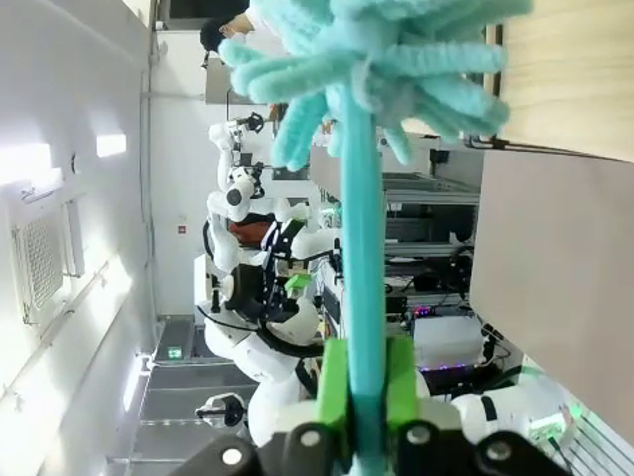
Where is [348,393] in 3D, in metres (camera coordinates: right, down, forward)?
(0.008, 0.040, 0.121)

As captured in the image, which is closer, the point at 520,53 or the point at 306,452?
the point at 306,452

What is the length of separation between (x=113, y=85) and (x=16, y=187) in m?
2.21

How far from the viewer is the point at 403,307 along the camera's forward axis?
100.96 inches

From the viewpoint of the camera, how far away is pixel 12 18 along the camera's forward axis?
7.830 ft

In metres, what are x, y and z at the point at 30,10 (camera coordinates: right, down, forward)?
(-1.934, -1.515, 2.591)

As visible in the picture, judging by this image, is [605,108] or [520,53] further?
[520,53]

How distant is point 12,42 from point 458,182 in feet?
9.87

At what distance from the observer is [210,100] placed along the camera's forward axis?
5977 millimetres

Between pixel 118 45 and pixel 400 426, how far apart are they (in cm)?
526.9

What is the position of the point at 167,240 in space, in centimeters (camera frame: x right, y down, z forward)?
(-194.6, 1.8, 610.0)

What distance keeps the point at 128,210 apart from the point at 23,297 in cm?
254.0

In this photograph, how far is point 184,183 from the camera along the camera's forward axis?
6059 millimetres

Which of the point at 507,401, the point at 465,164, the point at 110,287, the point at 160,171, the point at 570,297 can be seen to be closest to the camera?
the point at 570,297

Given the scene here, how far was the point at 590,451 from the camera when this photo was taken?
2.642ft

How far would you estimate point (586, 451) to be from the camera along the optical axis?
819 mm

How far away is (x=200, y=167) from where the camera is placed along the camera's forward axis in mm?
6070

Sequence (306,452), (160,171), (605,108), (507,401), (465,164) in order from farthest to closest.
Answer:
(160,171) → (465,164) → (507,401) → (605,108) → (306,452)

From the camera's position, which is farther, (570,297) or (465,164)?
(465,164)

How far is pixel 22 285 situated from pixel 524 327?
3045 millimetres

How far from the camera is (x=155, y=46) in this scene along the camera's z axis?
18.800 ft

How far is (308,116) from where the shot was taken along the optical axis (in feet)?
0.40

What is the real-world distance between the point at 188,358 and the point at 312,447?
599.1cm
